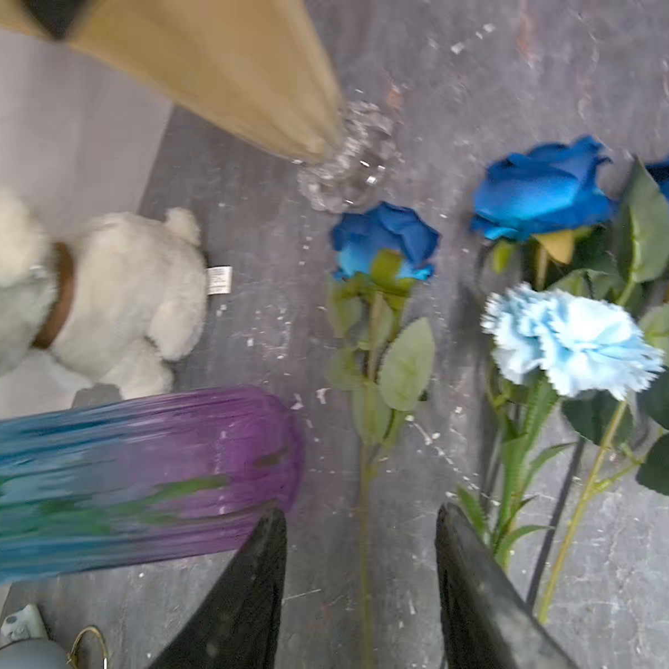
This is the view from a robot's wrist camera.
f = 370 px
which direction should the robot hand go, and how much, to face the blue tulip at x=391, y=226 straight on
Give it in meters. Positive means right and down.
=> (+0.018, -0.036)
Find the distance between the blue tulip at x=391, y=226 and the camera. Give it in meters.
=> 0.213
